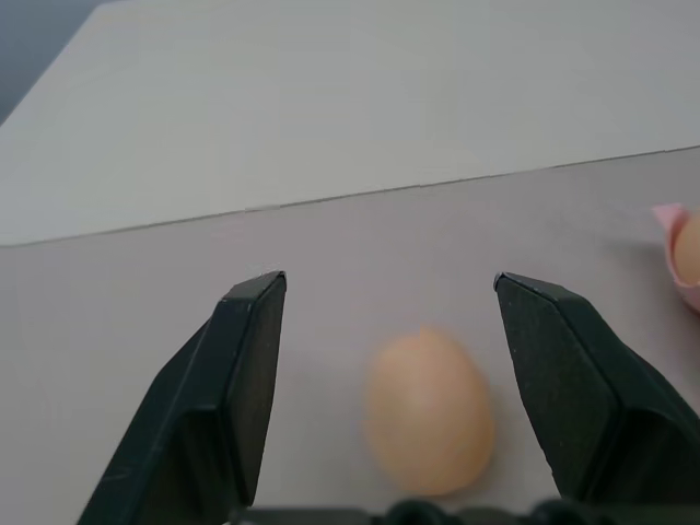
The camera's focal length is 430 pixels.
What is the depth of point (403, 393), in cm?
11.9
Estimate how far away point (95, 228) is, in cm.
23.6
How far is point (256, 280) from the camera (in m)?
0.091
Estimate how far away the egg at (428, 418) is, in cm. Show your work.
Real size ≈ 4.5 cm
Edges: (398, 337), (456, 490)
Size in pixels = √((456 − 398)² + (490 − 337)²) = 164 px
Distance = focal length × real size ÷ size in pixels = 430 × 4.5 ÷ 164 = 11.8 cm
